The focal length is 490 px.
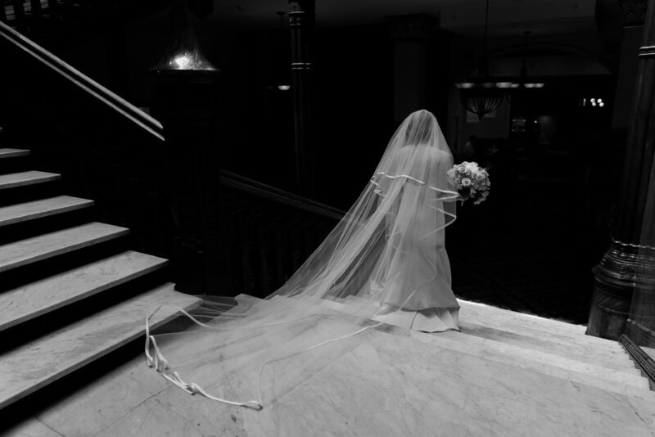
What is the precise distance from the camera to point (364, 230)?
348 cm

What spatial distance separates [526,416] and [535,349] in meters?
1.40

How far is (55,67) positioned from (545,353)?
3553mm

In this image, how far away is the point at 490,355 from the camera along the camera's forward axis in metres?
2.76

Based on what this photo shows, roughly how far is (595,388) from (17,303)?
271 centimetres

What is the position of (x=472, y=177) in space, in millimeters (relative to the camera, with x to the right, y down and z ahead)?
(1050, -300, 3570)

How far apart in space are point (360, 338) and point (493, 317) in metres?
1.97

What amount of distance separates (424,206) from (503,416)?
177 cm

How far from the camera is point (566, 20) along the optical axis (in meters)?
8.88

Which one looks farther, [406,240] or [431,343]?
[406,240]

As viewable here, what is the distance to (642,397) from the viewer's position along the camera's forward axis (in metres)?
2.17

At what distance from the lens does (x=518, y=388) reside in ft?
7.26

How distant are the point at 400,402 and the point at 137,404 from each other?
113cm

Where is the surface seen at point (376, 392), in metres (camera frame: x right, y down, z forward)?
(0.22, 0.77, 2.19)

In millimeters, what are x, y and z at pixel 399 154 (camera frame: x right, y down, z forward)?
(519, -460, 3518)

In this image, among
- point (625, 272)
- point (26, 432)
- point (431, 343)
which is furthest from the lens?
point (625, 272)

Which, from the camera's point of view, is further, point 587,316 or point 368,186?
point 587,316

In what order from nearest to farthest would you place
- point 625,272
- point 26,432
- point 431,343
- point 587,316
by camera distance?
point 26,432, point 431,343, point 625,272, point 587,316

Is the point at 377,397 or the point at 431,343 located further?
the point at 431,343

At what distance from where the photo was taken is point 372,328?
2.84 meters

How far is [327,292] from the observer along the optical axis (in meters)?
3.30

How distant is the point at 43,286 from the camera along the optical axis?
256cm

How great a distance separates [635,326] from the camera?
307 cm
